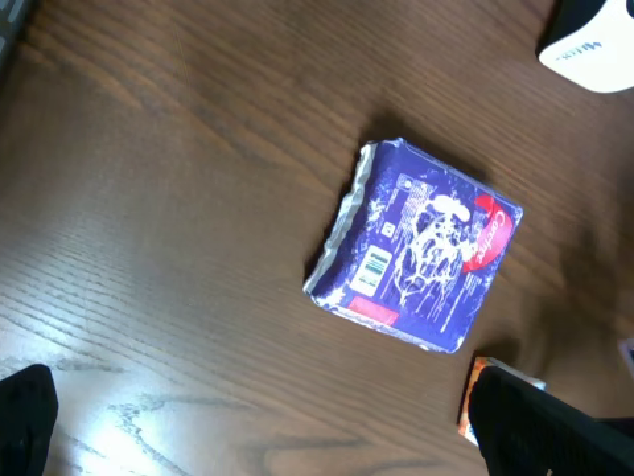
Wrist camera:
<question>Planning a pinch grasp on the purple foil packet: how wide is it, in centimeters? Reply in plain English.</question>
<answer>It's about 12.4 centimeters across.</answer>
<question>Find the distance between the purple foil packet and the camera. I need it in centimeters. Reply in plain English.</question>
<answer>It's 30.2 centimeters away.</answer>
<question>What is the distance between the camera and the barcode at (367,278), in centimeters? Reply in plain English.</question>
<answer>Close to 29.6 centimeters.</answer>
